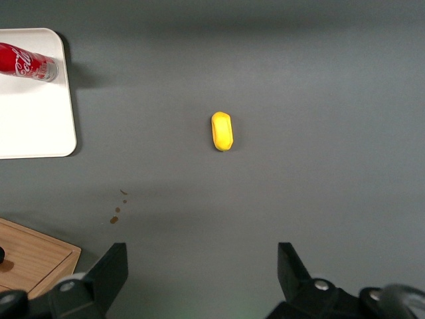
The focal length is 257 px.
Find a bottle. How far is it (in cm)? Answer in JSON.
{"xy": [26, 62], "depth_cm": 45.3}
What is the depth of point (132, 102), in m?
0.56
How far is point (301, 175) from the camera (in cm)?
59.5
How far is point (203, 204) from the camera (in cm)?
60.3
